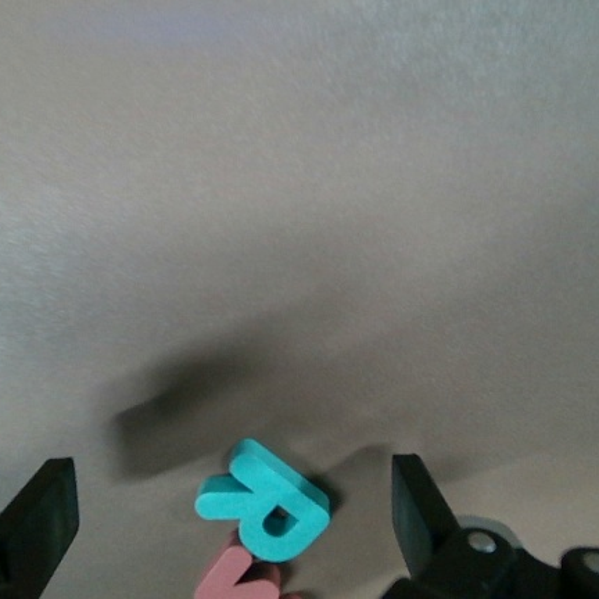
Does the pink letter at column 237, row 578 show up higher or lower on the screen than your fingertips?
Lower.
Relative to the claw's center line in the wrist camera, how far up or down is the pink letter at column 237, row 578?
1.3 inches down.
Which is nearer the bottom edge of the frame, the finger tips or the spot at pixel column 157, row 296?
The finger tips.
